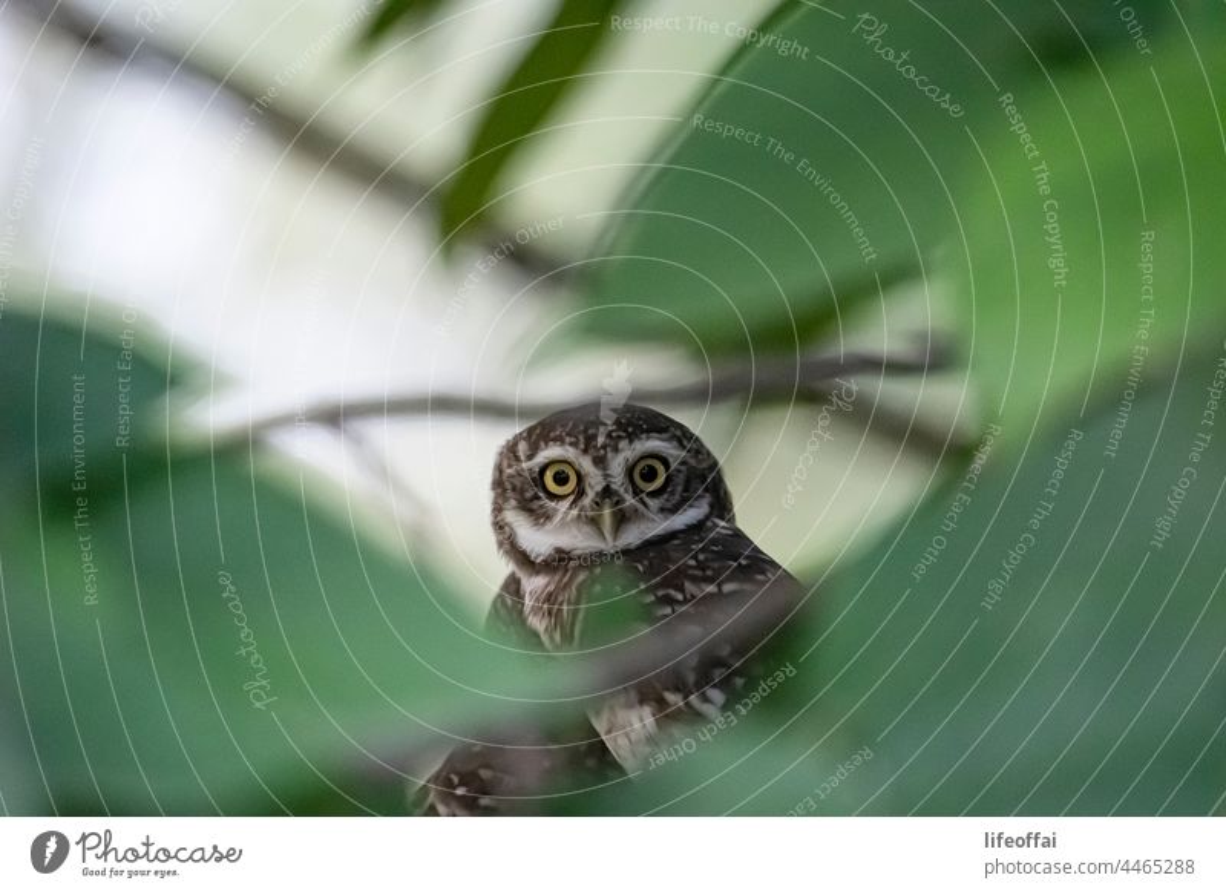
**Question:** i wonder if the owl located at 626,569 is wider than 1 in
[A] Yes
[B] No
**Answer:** A

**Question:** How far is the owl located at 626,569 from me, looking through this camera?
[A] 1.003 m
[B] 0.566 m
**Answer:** B

